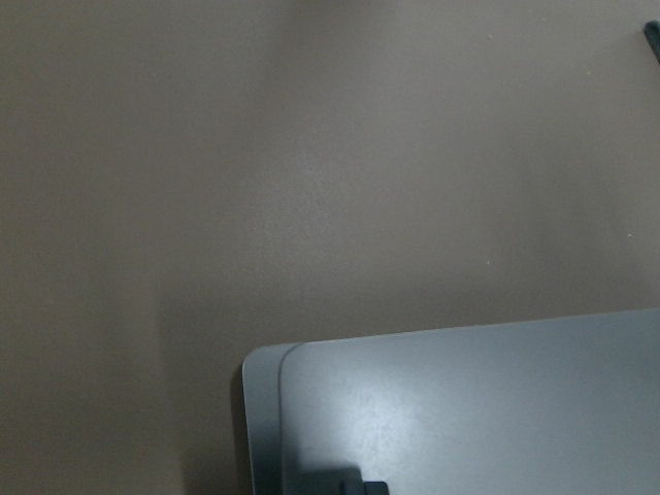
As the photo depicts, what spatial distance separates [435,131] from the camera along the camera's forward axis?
30.3 cm

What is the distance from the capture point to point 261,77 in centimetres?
26.6

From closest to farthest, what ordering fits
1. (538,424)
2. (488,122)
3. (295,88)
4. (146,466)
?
(146,466), (538,424), (295,88), (488,122)

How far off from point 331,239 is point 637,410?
202 millimetres

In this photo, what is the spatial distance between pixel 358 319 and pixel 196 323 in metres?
0.08

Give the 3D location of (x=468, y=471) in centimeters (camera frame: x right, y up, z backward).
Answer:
(6.4, -10.2, -22.0)

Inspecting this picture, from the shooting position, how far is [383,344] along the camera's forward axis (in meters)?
0.23

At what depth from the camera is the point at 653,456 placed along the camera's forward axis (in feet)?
0.87

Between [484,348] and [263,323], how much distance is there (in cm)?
11.6

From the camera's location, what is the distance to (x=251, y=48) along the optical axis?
0.27 metres

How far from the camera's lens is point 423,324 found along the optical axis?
9.80 inches

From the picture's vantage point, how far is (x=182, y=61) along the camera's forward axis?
25.1cm

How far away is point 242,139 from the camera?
9.75 inches

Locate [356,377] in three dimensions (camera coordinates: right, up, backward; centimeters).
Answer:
(1.2, -5.8, -21.8)

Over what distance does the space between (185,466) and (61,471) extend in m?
0.04

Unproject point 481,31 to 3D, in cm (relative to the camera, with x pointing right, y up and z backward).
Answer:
(11.2, 16.4, -35.8)

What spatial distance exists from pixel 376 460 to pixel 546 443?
9.5 centimetres

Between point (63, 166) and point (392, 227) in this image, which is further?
point (392, 227)

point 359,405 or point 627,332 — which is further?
point 627,332

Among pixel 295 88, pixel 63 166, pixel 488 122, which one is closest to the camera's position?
pixel 63 166

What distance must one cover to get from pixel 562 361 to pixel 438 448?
95 millimetres

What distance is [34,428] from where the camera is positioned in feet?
0.57

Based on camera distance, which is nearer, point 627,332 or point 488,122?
point 627,332
